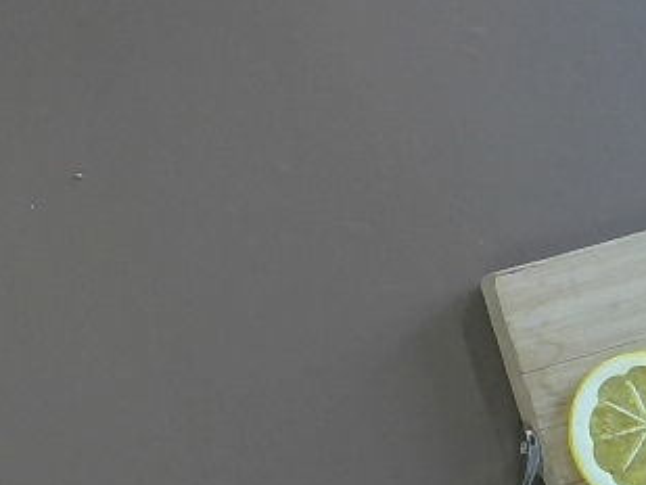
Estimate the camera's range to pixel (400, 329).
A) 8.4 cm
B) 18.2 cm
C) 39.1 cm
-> C)
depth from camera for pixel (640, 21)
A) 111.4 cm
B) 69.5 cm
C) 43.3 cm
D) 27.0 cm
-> C)
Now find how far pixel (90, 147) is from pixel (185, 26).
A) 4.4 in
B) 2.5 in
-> B)
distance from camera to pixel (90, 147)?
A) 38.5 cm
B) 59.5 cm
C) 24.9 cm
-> A)
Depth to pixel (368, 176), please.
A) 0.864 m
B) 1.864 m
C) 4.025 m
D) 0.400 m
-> D)
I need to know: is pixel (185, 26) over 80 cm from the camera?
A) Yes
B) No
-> B)
